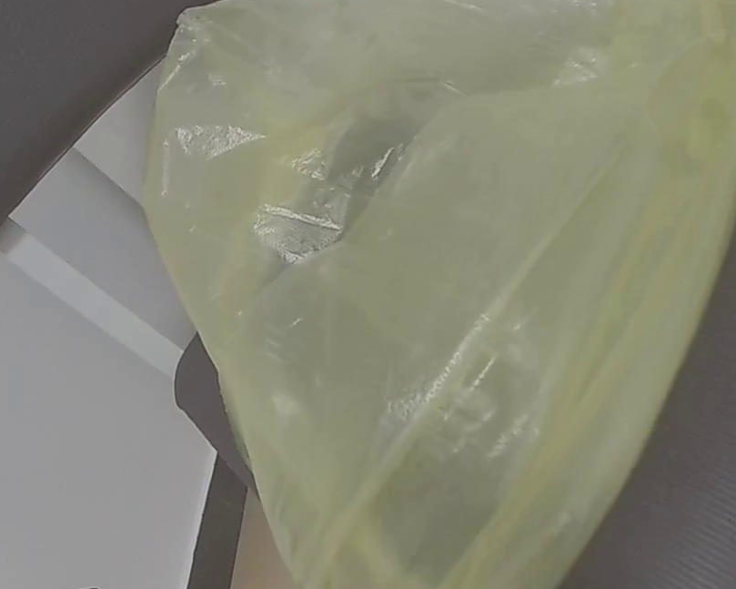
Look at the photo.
1. Is the surface at (15, 562) at less than 1100 millimeters from the camera? Yes or no?
Yes.
2. distance from the surface at (123, 126) to the surface at (99, 32)?
~273 millimeters.
3. what depth is the surface at (30, 348) at
~601 millimeters.
4. What's the camera depth reading for the surface at (224, 538)?
~758 millimeters.
5. So how far away from us is the surface at (99, 32) in this picture?
~297 millimeters.
6. Tell me the distance from the camera to the surface at (132, 435).
~698 millimeters.
